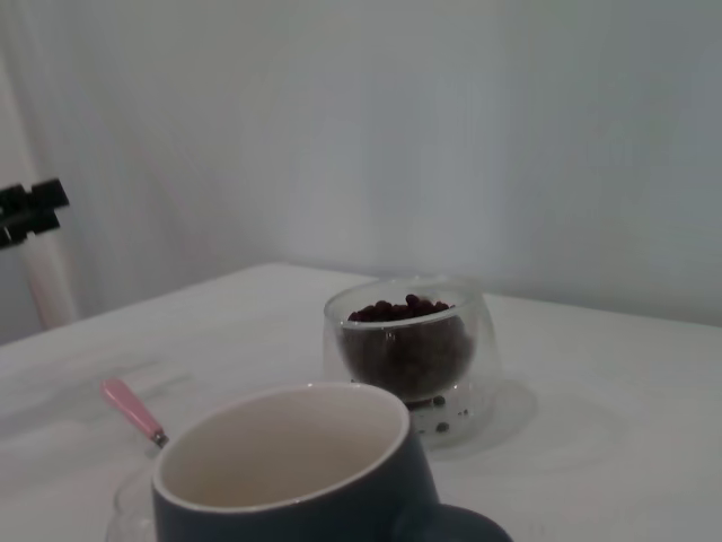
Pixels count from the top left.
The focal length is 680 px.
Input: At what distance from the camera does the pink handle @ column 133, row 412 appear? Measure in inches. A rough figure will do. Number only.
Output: 17
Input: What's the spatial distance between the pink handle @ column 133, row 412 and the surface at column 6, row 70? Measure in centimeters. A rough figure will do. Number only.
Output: 88
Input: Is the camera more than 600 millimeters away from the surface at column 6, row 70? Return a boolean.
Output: True
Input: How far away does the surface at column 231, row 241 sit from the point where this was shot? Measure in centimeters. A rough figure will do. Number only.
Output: 84
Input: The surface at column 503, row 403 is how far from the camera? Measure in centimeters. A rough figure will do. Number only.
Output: 41
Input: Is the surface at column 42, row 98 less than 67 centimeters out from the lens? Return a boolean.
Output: False
